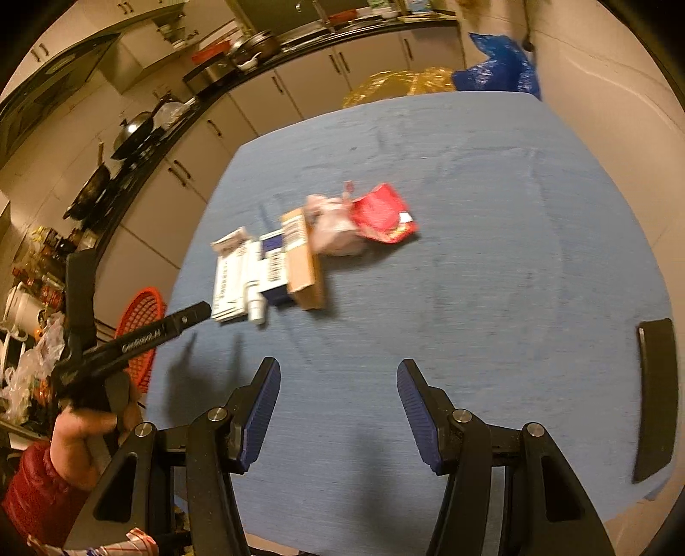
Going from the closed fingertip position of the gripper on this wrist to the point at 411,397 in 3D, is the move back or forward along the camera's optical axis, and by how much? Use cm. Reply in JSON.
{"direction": "back", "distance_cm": 3.2}

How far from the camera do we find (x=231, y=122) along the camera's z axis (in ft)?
4.208

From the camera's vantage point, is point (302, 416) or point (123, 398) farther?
point (302, 416)

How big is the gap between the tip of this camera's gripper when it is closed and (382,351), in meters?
0.104

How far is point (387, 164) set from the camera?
0.333m

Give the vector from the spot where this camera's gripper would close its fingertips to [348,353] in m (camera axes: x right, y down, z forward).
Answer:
(0.010, 0.016, 0.106)

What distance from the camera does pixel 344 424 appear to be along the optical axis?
20.6 centimetres

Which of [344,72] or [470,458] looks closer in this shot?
[470,458]

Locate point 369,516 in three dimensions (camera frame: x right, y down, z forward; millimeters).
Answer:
(28, 182, 159)

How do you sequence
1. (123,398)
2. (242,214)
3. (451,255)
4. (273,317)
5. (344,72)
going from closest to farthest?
(123,398) < (451,255) < (273,317) < (242,214) < (344,72)

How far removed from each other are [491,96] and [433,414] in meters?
0.586

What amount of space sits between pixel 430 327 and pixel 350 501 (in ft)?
0.553

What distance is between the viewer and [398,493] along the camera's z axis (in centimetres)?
16.3

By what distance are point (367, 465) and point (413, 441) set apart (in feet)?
0.141

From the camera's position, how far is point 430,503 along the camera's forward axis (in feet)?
0.490

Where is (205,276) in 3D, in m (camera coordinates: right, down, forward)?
(-0.194, -0.029, 0.358)

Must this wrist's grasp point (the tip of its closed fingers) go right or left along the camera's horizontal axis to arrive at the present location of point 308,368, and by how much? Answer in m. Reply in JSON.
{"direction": "left", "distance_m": 0.028}

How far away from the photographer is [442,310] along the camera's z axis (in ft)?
0.727

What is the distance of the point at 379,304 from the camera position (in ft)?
0.806

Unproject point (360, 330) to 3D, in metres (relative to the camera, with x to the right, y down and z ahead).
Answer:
(0.022, 0.033, 0.241)

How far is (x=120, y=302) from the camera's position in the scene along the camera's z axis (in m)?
0.726

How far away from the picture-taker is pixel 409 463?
0.566ft

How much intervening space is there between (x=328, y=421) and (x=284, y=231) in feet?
0.630

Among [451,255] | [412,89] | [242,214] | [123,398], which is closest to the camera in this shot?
[123,398]

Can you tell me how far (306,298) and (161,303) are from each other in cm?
29.6

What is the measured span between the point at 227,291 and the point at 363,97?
0.949 meters

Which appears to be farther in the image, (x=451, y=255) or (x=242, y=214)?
(x=242, y=214)
